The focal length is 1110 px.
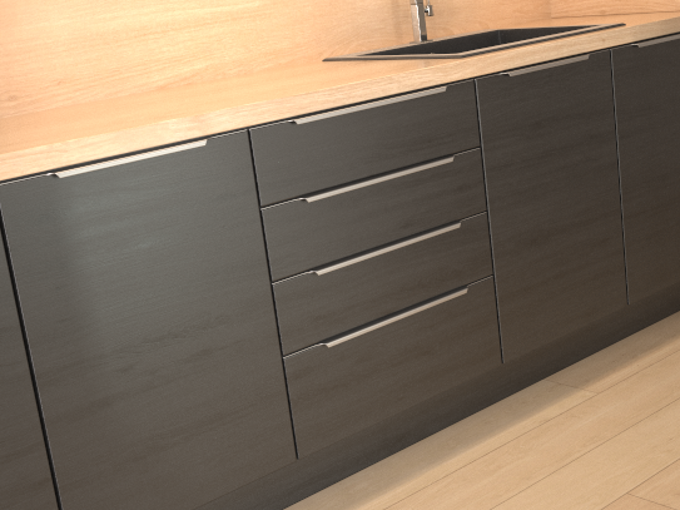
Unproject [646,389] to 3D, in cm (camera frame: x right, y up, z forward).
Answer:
(75, -33, 268)

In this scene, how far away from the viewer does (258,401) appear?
7.26 ft

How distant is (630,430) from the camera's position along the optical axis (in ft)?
8.12

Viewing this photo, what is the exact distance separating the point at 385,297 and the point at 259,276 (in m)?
0.33

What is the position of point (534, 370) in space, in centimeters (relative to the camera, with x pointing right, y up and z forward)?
(50, -29, 281)

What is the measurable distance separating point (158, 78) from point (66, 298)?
0.88 meters

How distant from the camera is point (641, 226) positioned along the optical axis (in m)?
2.95

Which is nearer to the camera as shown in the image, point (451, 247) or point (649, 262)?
point (451, 247)

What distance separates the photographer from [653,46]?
289cm

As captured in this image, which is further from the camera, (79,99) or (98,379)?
(79,99)

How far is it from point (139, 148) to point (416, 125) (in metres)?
0.66

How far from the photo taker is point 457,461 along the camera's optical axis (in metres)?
2.44

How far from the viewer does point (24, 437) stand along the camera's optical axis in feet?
6.28

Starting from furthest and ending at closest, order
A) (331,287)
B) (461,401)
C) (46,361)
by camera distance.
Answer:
(461,401) → (331,287) → (46,361)

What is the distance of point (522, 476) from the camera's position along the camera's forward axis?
2332 millimetres

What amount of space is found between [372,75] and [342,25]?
665 millimetres

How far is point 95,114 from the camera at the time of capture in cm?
227

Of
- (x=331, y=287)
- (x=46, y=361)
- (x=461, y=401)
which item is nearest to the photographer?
(x=46, y=361)

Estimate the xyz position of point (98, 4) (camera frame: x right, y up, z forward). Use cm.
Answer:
(-54, 57, 254)

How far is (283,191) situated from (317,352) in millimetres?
347

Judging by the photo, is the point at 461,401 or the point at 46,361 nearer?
the point at 46,361

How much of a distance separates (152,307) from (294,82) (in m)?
0.66

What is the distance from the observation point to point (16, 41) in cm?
243
